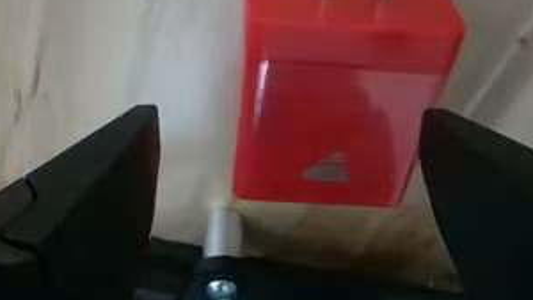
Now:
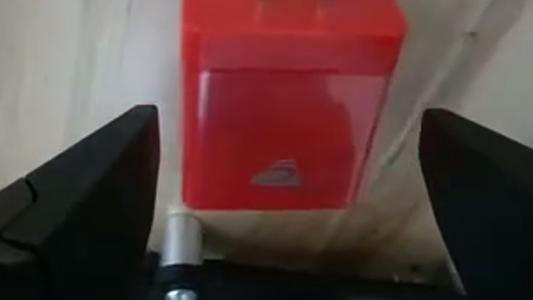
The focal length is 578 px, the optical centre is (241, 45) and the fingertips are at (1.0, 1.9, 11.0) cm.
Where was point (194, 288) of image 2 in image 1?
[235, 280]
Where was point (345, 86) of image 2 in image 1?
[400, 83]
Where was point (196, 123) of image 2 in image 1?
[252, 112]
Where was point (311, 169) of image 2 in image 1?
[360, 165]
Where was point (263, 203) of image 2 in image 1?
[312, 197]
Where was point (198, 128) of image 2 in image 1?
[253, 118]
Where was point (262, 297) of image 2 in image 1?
[300, 293]
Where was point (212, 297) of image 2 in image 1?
[250, 291]
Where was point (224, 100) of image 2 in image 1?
[280, 91]
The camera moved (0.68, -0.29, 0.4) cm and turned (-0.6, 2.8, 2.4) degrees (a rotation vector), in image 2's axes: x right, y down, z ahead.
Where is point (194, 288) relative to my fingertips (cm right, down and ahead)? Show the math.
In image 1: (235, 280)
Lens distortion: small
Without the rotation = (235, 280) rotated by (0.6, -2.8, -2.4) degrees = (217, 274)
Parallax in x = 217 - 194 = 23 px
Pixels from centre = 217 - 241 = -24 px
Depth = (focal length × move right - pixels from centre × move ahead) / parallax = (578 × 0.68 - (-24) × 0.4) / 23 = (393.04 - (-9.6)) / 23 = 402.64 / 23 = 17.5 cm
Right of the camera = (x - centre x) × depth / focal length = (194 - 241) × 17.5 / 578 = -1.4 cm
Down from the camera = (y - centre y) × depth / focal length = (288 - 45) × 17.5 / 578 = 7.4 cm
Offset = (right, down, depth) - fingertips = (-1.4, 7.4, 17.5) - (1.0, 1.9, 11.0) = (-2.4, 5.5, 6.5) cm
If I closed now, would that point be between the fingertips? no
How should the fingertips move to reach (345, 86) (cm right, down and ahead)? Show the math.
In image 1: (400, 83)
Lens distortion: small
Without the rotation = (400, 83) rotated by (0.6, -2.8, -2.4) degrees = (371, 70)
Parallax in x = 371 - 345 = 26 px
Pixels from centre = 371 - 241 = 130 px
Depth = (focal length × move right - pixels from centre × move ahead) / parallax = (578 × 0.68 - 130 × 0.4) / 26 = (393.04 - 52) / 26 = 341.04 / 26 = 13.1 cm
Right of the camera = (x - centre x) × depth / focal length = (345 - 241) × 13.1 / 578 = 2.4 cm
Down from the camera = (y - centre y) × depth / focal length = (86 - 45) × 13.1 / 578 = 0.9 cm
Offset = (right, down, depth) - fingertips = (2.4, 0.9, 13.1) - (1.0, 1.9, 11.0) = (1.4, -1.0, 2.1) cm
If I closed now, would that point be between the fingertips? no
